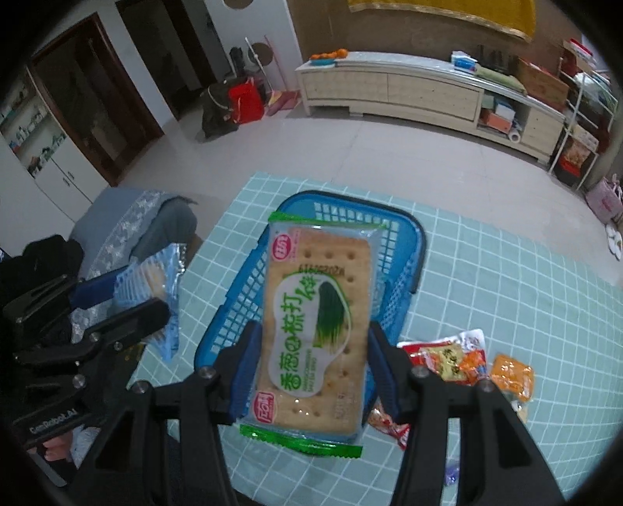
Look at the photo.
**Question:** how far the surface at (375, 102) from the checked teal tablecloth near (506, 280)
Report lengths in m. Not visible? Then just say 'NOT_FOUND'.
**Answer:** That's roughly 1.300 metres.

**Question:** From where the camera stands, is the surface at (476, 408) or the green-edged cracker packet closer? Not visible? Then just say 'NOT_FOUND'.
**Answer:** It looks like the surface at (476, 408) is nearer.

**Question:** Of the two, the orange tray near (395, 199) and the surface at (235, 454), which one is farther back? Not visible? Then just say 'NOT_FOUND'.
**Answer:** NOT_FOUND

